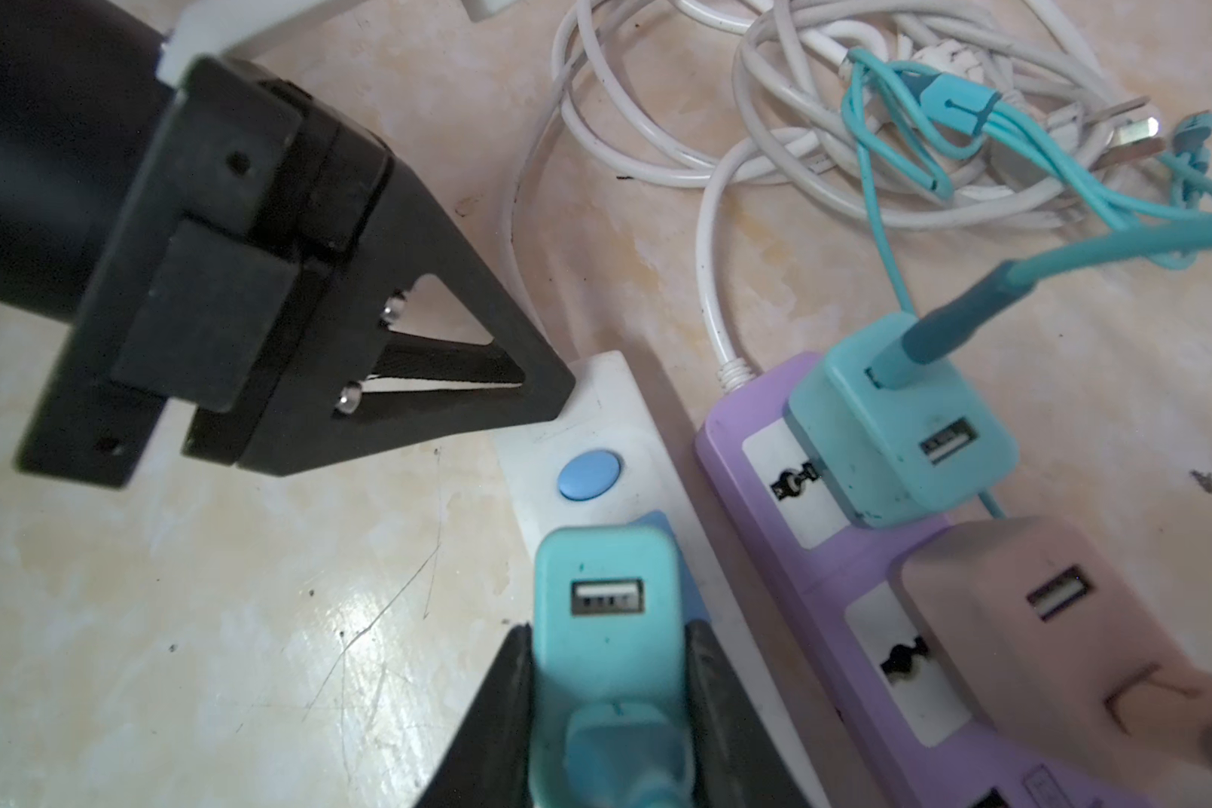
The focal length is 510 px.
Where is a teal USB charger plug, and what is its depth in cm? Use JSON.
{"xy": [612, 752], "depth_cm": 7.1}
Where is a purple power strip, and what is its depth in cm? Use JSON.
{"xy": [963, 781], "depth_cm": 12.3}
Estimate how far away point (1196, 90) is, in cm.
23.3
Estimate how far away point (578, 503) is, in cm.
15.3
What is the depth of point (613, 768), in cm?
6.9
